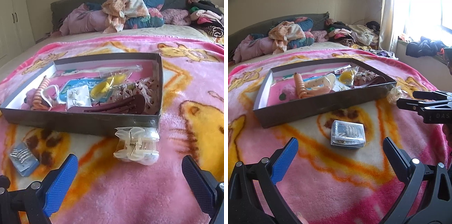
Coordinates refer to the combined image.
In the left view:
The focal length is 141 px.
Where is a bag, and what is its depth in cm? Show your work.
Pixel: (137, 148)
Endpoints: (136, 161), (137, 126)
Size in the image = sqrt((137 - 136)^2 + (161 - 126)^2) = 35 px
Actual size: about 3.5 cm
Depth = focal length * actual size / size in the image = 141 * 3.5 / 35 = 14.1 cm
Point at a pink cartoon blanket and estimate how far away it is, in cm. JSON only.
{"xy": [211, 110], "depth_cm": 19.3}
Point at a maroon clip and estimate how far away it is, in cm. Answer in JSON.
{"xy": [122, 106], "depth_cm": 18.1}
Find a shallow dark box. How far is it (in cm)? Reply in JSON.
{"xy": [76, 124], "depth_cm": 16.8}
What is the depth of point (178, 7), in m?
1.327
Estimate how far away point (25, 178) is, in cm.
13.5
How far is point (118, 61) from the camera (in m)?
0.330
